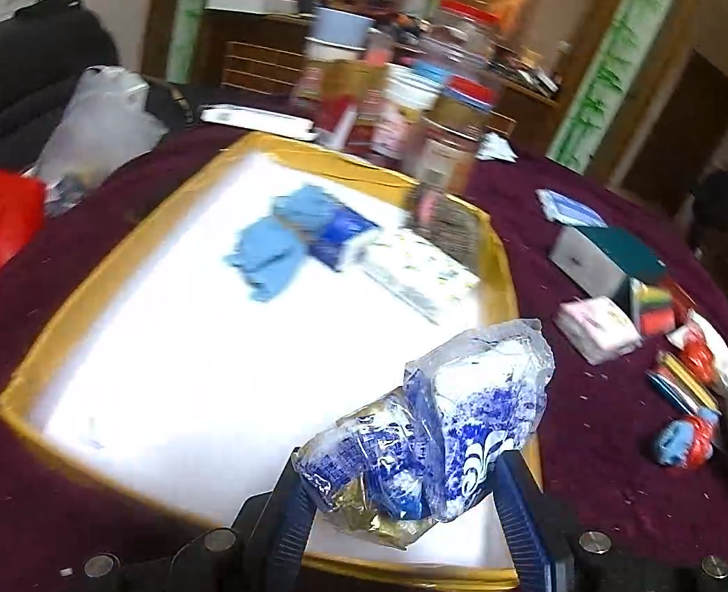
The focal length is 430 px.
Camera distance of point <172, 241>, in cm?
approx. 27.0 cm
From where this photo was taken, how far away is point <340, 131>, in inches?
approx. 19.2 in
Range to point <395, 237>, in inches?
approx. 12.8 in
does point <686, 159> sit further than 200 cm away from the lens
yes
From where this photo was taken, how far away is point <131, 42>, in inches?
approx. 49.6 in
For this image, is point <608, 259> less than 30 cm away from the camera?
no
